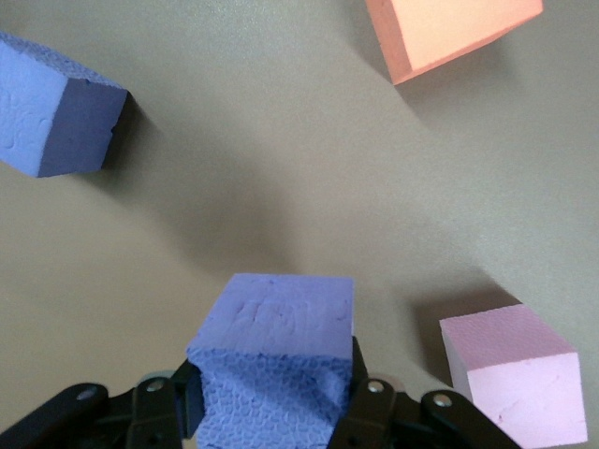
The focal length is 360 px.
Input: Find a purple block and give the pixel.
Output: [276, 352]
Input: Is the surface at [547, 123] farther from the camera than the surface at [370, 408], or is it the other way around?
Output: The surface at [547, 123].
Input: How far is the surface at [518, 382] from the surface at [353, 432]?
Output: 0.169m.
